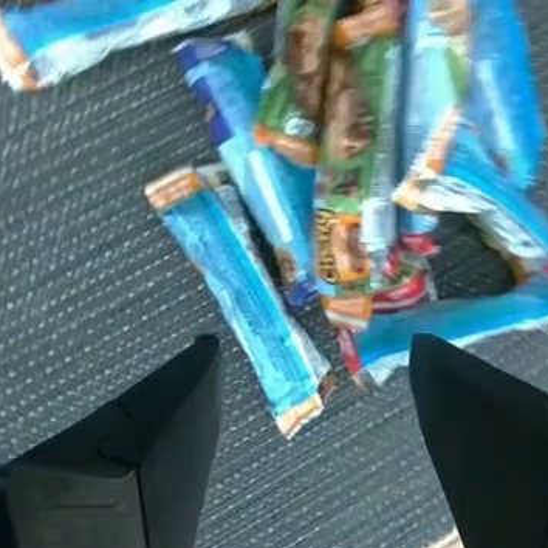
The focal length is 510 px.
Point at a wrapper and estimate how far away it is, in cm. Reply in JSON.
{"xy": [195, 203], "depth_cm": 22.9}
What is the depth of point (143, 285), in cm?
24.7
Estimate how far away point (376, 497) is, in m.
0.273
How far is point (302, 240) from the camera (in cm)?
23.5
